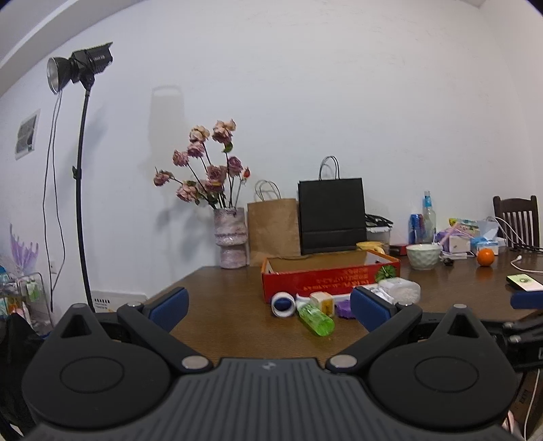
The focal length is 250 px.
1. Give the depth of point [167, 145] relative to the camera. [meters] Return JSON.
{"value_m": 1.11}
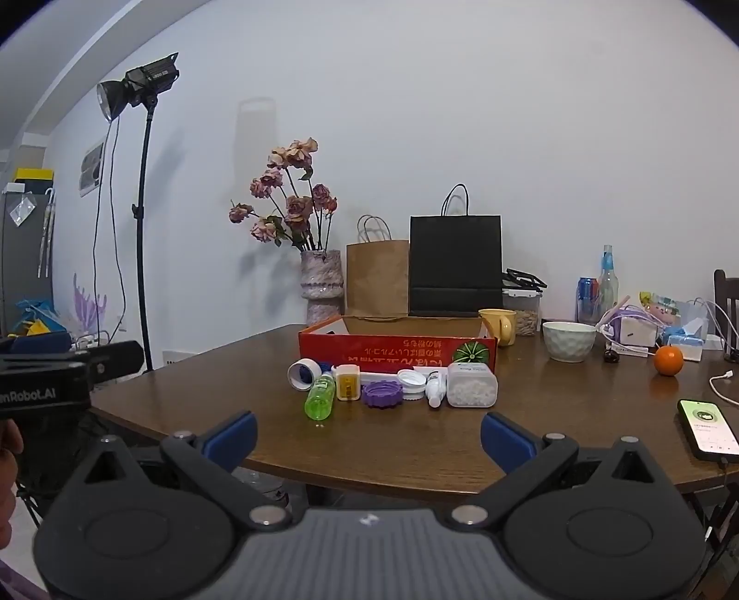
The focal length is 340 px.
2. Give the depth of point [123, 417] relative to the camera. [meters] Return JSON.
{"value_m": 0.37}
